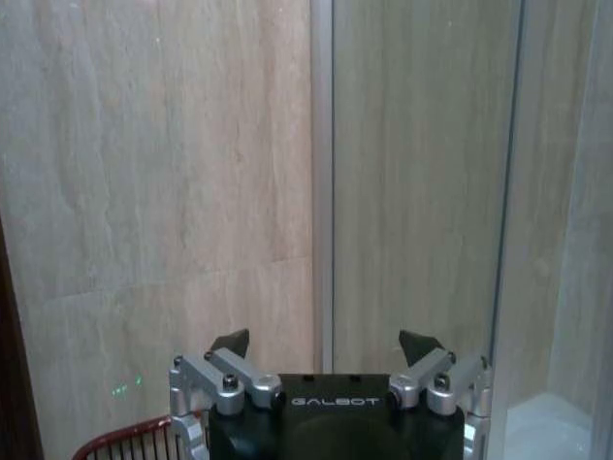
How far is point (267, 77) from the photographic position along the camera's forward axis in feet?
1.856

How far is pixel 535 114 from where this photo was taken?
257 millimetres

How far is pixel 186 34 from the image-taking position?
51.0cm

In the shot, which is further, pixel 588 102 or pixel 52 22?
pixel 52 22

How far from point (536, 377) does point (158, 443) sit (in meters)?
0.614

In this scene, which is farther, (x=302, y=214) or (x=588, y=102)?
(x=302, y=214)

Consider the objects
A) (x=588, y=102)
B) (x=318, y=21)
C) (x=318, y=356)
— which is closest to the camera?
(x=588, y=102)

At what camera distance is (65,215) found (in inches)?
19.25

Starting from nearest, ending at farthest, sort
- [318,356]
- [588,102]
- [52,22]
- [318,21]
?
1. [588,102]
2. [52,22]
3. [318,21]
4. [318,356]

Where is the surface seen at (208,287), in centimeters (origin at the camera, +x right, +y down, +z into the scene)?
(-18.3, 8.0, 58.7)

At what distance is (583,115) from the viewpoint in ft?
0.774

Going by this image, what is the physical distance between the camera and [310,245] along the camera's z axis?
64.5 centimetres

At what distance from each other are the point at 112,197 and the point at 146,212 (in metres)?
0.052

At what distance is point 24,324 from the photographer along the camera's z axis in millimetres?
493

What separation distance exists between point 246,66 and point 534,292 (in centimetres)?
48.3

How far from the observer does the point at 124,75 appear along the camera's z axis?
1.600 feet

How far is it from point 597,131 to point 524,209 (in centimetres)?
6.2

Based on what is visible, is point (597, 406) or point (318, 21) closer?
point (597, 406)

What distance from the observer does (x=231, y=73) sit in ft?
1.782

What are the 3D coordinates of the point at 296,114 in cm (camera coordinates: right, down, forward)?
(-2.0, -16.3, 59.6)

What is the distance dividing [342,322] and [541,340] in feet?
1.238

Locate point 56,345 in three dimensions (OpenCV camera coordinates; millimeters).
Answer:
(-408, 141, 514)

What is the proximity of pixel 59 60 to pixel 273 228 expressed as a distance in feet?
1.230
